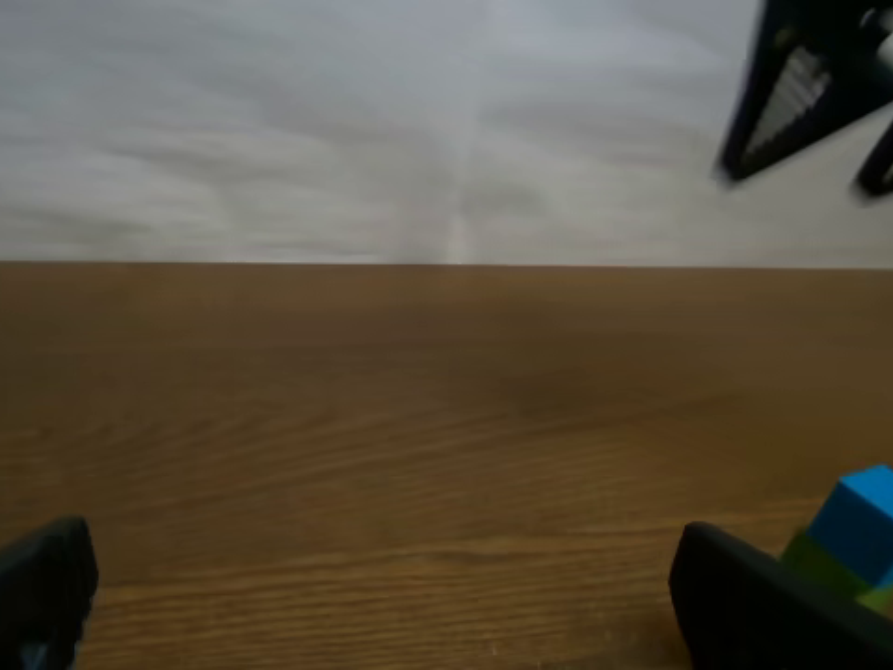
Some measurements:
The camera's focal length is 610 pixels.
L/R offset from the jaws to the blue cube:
0.18m right
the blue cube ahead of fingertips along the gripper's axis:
0.10m
